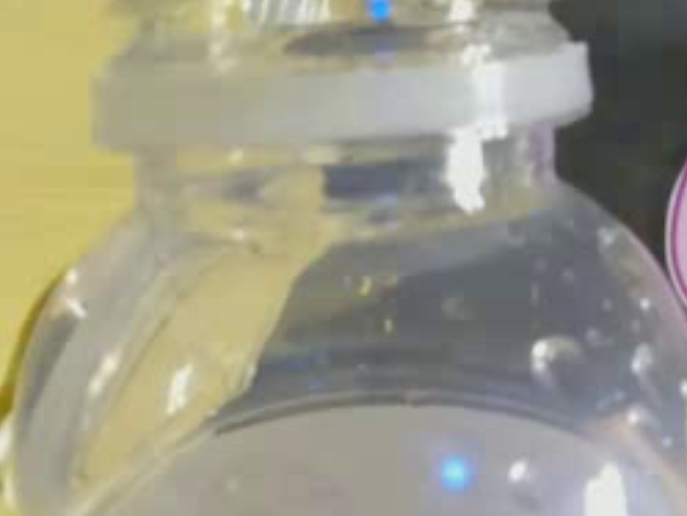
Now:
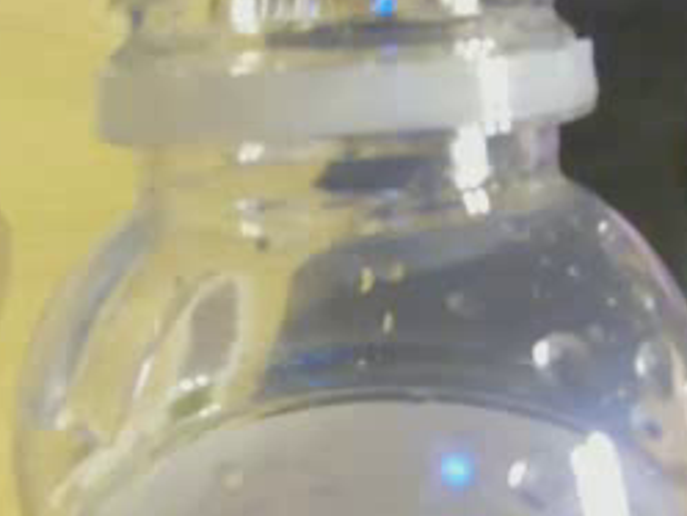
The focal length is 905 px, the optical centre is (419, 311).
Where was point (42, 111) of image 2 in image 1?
[34, 52]
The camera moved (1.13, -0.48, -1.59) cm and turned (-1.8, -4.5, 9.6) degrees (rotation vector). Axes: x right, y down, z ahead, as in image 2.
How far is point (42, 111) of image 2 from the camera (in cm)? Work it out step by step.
Same point in image 1: (34, 52)
Lens distortion: too large to triangulate
Estimated depth ≈ 33.4 cm
